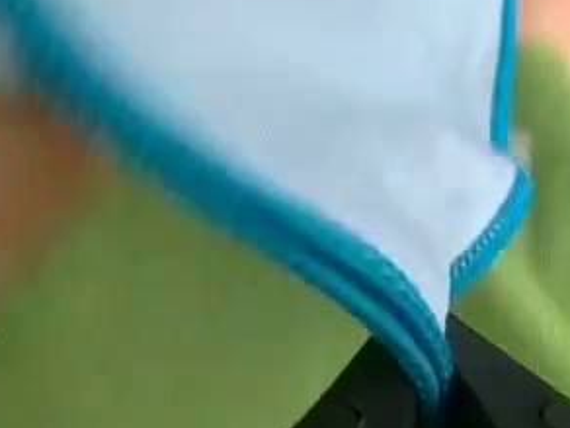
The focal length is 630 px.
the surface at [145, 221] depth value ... 6 in
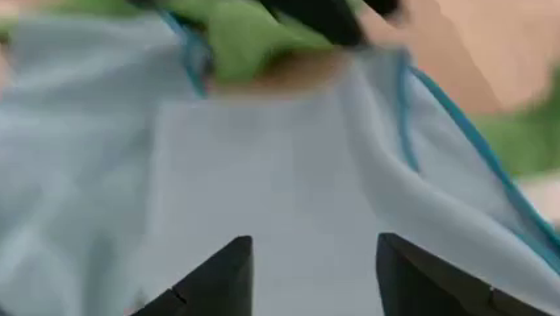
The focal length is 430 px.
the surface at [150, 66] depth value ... 11 in
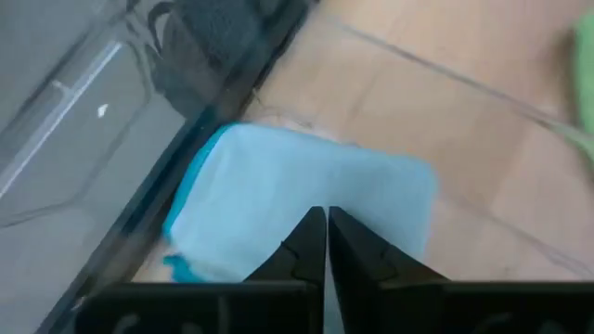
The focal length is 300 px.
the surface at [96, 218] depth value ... 7 in
